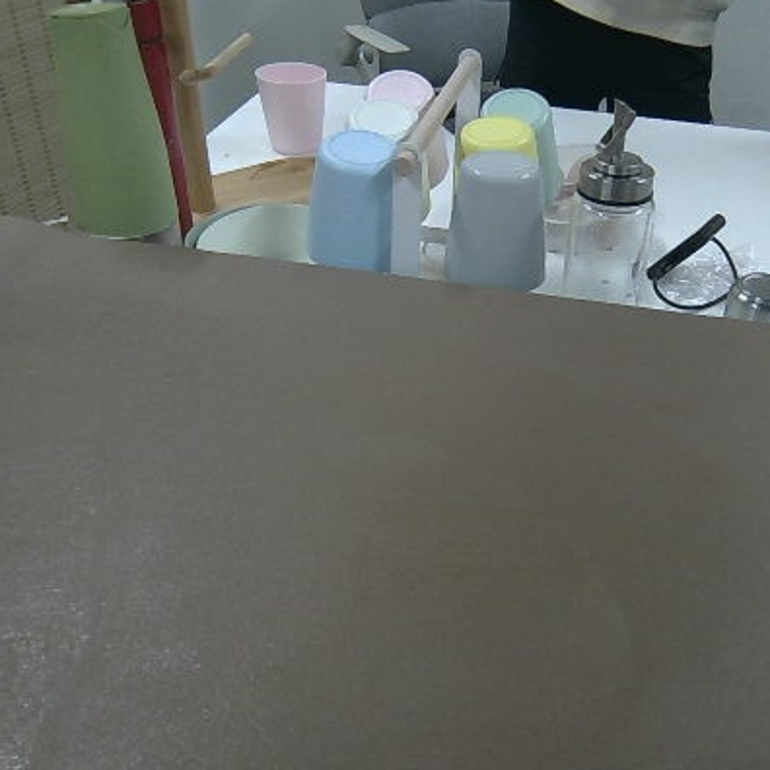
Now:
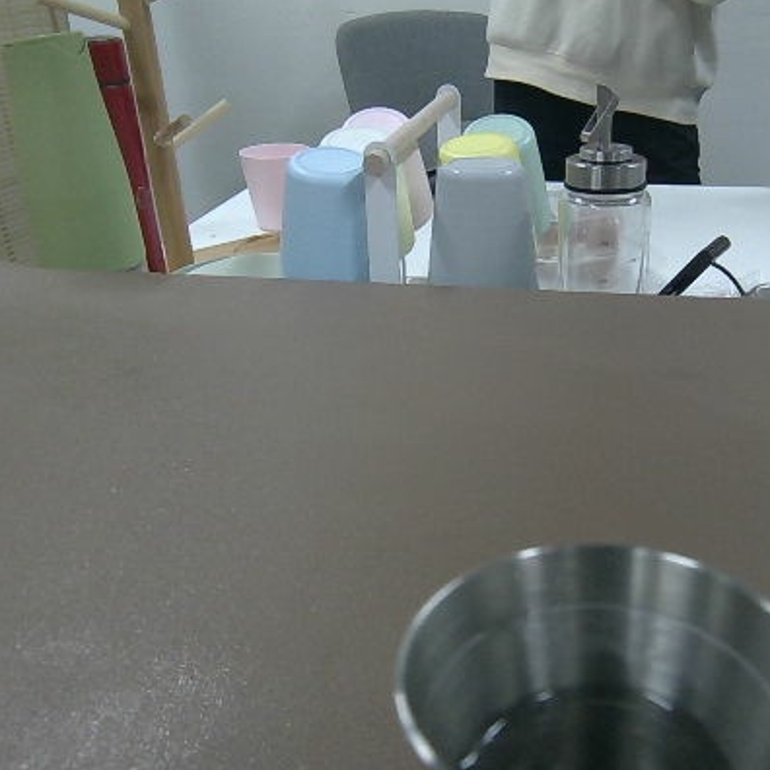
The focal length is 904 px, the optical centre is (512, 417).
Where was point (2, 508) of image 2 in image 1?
[95, 517]
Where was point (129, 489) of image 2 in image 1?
[199, 503]
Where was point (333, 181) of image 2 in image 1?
[362, 172]
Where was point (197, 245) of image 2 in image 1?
[214, 172]
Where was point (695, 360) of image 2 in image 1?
[679, 390]
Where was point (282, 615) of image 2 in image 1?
[335, 638]
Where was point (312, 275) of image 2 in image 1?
[337, 254]
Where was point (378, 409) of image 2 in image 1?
[404, 428]
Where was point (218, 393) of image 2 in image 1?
[265, 401]
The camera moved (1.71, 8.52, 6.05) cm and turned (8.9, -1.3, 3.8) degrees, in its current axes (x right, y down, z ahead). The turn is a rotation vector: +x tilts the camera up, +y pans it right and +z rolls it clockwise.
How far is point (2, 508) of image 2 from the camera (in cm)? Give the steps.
In image 1: (95, 517)
Lens distortion: small
With the camera's turn undone = (95, 517) rotated by (-8.9, 1.3, -3.8) degrees = (119, 689)
Parallax in y = 689 - 508 = 181 px
Pixels from centre = 689 - 417 = 272 px
Depth = (focal length · move down - pixels from centre · move ahead) / parallax = (904 · 8.52 - 272 · 6.05) / 181 = (7702.08 - 1645.6) / 181 = 6056.48 / 181 = 33.5 cm
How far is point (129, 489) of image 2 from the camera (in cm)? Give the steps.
In image 1: (199, 503)
Lens distortion: small
With the camera's turn undone = (199, 503) rotated by (-8.9, 1.3, -3.8) degrees = (224, 667)
Parallax in y = 667 - 489 = 178 px
Pixels from centre = 667 - 417 = 250 px
Depth = (focal length · move down - pixels from centre · move ahead) / parallax = (904 · 8.52 - 250 · 6.05) / 178 = (7702.08 - 1512.5) / 178 = 6189.58 / 178 = 34.8 cm
